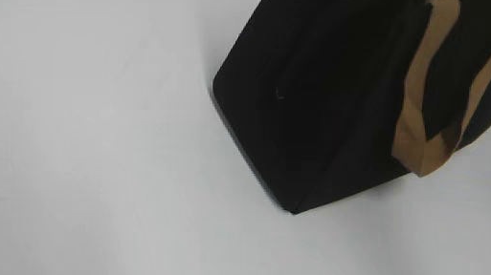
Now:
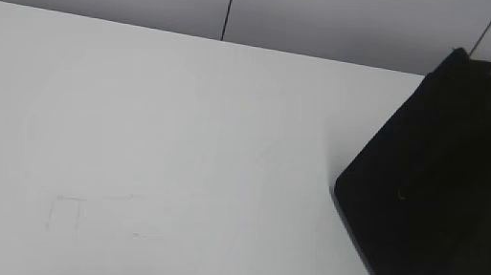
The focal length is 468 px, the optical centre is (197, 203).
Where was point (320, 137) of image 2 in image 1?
[190, 25]
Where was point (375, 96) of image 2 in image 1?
out of view
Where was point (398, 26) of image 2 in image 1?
out of view
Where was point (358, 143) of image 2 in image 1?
[233, 24]
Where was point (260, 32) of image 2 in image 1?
out of view
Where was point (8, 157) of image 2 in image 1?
out of view
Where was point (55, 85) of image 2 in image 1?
out of view
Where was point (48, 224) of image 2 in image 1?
out of view
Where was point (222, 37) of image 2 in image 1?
out of view
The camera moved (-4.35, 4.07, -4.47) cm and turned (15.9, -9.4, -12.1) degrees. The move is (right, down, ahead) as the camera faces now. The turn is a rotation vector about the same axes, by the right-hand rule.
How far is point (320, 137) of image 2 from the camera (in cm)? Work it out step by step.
Same point in image 1: (190, 25)
Lens distortion: small
Without the rotation = (190, 25) rotated by (-15.9, 9.4, 12.1) degrees = (288, 171)
Shift in y = 171 − 137 = 34 px
Pixels from centre = 171 − 203 = -32 px
Depth = (focal length × move down − pixels from centre × move ahead) / shift = (468 × 4.07 − (-32) × (-4.47)) / 34 = (1904.76 − 143.04) / 34 = 1761.72 / 34 = 51.8 cm
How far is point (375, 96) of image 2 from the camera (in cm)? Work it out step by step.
Same point in image 1: out of view, so can't triangulate
Estimated depth ≈ 59.5 cm
